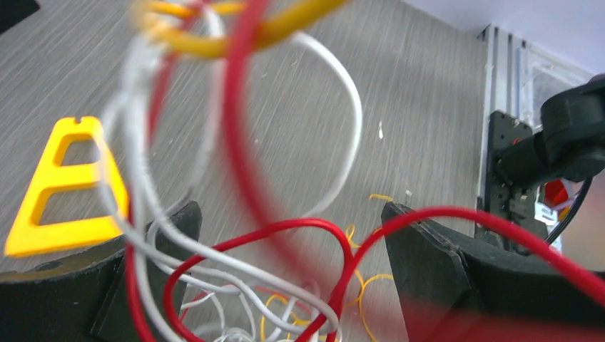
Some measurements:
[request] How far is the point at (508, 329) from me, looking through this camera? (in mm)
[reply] 65 millimetres or so.
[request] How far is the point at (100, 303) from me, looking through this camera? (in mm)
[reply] 70 millimetres or so.
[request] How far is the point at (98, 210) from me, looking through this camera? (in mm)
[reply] 284 millimetres or so.
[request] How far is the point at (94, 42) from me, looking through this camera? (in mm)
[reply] 351 millimetres or so.
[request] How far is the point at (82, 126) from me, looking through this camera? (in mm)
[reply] 295 millimetres or so.
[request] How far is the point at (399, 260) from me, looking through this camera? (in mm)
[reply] 126 millimetres or so.
